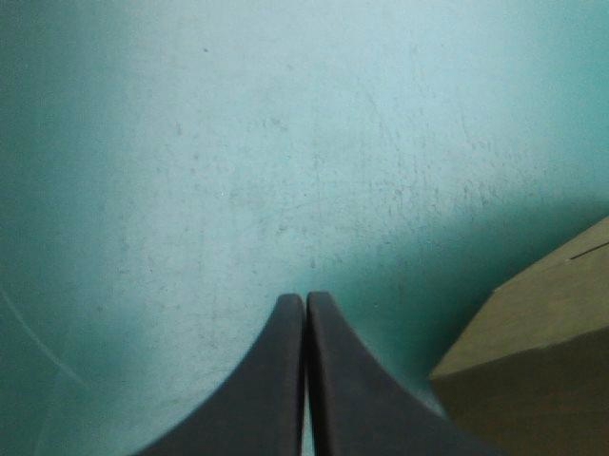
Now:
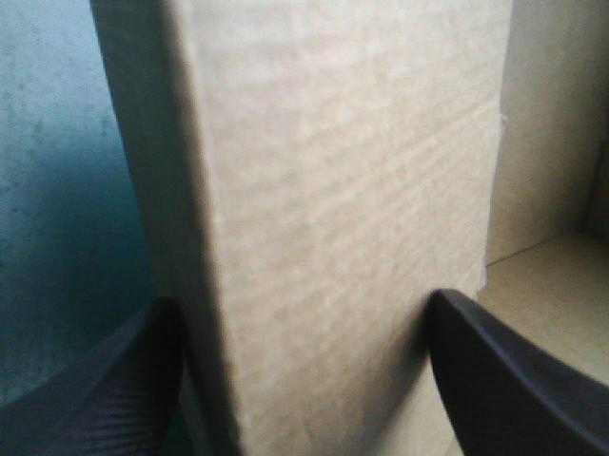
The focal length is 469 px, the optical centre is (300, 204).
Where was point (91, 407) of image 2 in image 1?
on the gripper
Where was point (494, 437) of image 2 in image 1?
on the gripper
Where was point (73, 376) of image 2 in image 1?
on the gripper
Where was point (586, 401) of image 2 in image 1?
on the gripper
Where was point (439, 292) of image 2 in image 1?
on the gripper
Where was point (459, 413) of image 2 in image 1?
on the gripper
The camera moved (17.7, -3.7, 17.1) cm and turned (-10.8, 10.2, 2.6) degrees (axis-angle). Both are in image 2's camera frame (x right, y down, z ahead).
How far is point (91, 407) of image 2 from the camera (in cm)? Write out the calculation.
Same point in image 1: it moves with the camera, so can't triangulate
Estimated depth ≈ 7.3 cm
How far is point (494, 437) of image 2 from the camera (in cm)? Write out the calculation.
Same point in image 1: it moves with the camera, so can't triangulate
Estimated depth ≈ 8.6 cm
